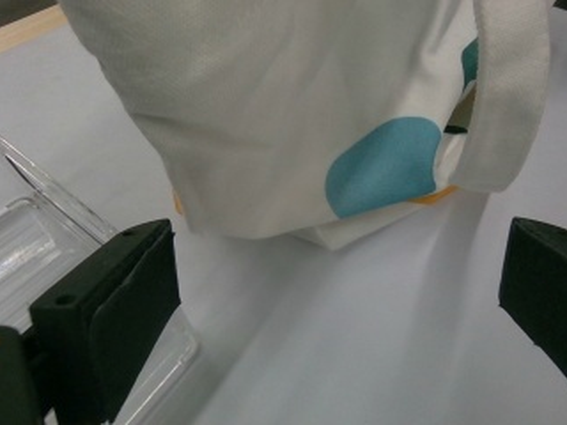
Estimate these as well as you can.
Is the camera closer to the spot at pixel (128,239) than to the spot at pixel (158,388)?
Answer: yes
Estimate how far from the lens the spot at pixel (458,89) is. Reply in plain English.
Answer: 20.8 cm or so.
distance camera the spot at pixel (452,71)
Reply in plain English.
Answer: The spot at pixel (452,71) sits about 20.5 cm away.
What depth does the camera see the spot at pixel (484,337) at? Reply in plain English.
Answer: That's 20.3 cm.
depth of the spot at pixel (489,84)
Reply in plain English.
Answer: Roughly 15.3 cm.
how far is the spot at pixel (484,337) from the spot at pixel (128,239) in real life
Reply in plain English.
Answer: My estimate is 19.5 cm.
